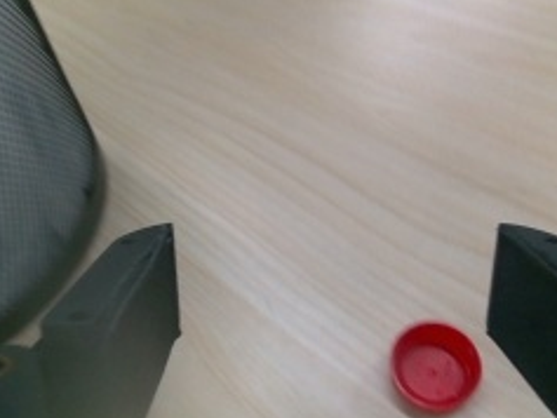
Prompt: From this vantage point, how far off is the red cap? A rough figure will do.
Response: 197 mm or so.

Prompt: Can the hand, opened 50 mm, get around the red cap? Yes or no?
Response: yes

